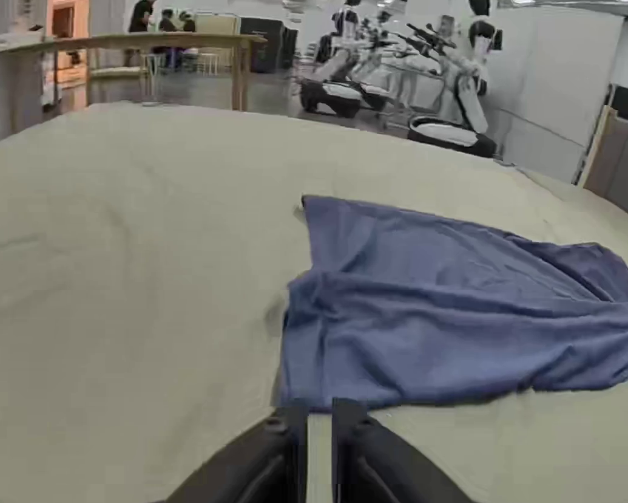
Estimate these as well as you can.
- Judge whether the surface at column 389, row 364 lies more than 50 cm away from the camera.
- No.
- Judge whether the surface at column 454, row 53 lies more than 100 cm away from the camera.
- Yes.
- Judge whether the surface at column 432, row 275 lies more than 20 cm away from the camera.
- Yes.
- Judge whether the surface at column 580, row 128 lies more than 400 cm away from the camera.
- No.
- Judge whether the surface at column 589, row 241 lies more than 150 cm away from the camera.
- No.
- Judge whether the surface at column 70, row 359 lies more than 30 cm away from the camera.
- No.
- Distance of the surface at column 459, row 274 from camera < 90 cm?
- Yes.
